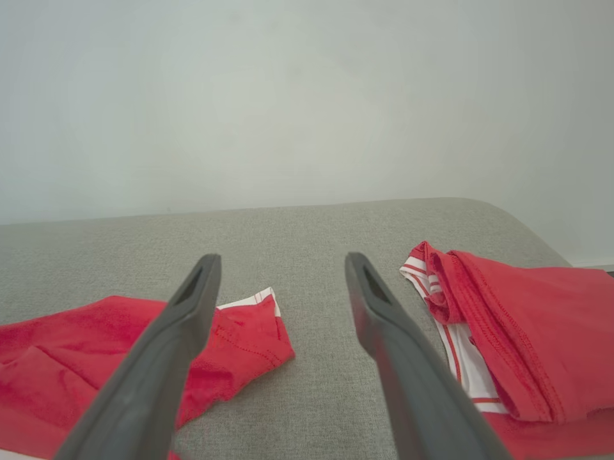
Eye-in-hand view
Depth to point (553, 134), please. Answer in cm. Looks like 53.9cm.
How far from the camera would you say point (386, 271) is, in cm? The depth is 31.3cm.
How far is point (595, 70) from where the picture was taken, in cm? The camera is 48.5cm from point (595, 70).
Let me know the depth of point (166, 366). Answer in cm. About 6.6cm from the camera.
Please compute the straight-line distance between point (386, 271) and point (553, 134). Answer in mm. Roughly 457mm.
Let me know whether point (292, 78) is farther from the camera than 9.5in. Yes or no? Yes
